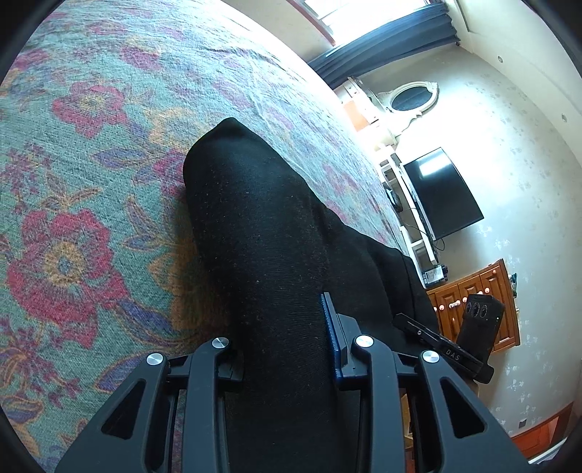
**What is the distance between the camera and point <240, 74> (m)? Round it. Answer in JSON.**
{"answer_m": 0.31}

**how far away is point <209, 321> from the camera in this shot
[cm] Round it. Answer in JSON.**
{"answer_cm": 13}

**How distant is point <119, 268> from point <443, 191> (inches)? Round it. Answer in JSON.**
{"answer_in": 81}

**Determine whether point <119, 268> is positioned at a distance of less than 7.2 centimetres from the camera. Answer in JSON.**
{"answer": false}

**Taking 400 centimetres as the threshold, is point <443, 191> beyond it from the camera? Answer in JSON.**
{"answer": false}

